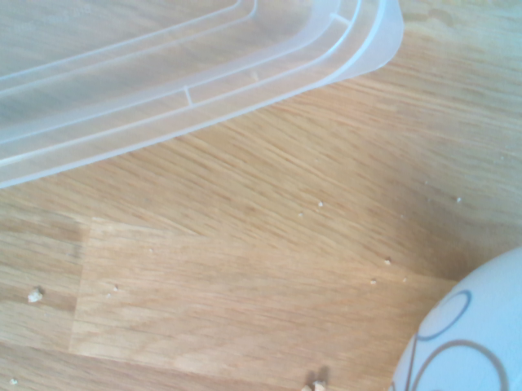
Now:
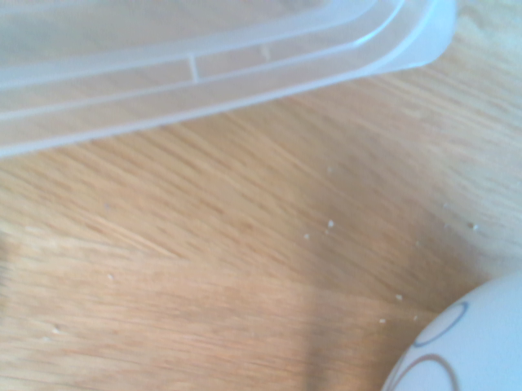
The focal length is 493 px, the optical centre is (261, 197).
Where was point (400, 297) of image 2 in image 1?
[388, 262]
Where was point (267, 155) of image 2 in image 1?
[263, 153]
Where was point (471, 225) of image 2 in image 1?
[454, 198]
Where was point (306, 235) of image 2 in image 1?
[300, 214]
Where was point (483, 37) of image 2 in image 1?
[453, 32]
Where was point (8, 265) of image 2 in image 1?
[82, 244]
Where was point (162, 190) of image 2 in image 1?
[183, 185]
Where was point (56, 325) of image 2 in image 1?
[116, 285]
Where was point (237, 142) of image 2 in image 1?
[238, 144]
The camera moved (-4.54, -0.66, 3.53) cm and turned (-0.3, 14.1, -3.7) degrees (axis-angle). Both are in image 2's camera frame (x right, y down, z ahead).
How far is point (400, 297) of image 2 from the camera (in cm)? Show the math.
Match in image 1: (388, 262)
Lens distortion: small
Without the rotation = (388, 262) rotated by (0.3, -14.1, 3.7) degrees = (260, 261)
Disparity in x = 260 - 400 = -140 px
Pixels from centre = 260 - 261 = -1 px
Depth = (focal length * move right - pixels from centre * move ahead) / disparity = (493 * (-4.54) - (-1) * 3.53) / (-140) = (-2238.22 - (-3.53)) / (-140) = -2234.69 / (-140) = 16.0 cm
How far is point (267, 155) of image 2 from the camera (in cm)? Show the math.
Match in image 1: (263, 153)
Lens distortion: small
Without the rotation = (263, 153) rotated by (0.3, -14.1, 3.7) degrees = (142, 145)
Disparity in x = 142 - 267 = -125 px
Pixels from centre = 142 - 261 = -119 px
Depth = (focal length * move right - pixels from centre * move ahead) / disparity = (493 * (-4.54) - (-119) * 3.53) / (-125) = (-2238.22 - (-420.07)) / (-125) = -1818.15 / (-125) = 14.5 cm
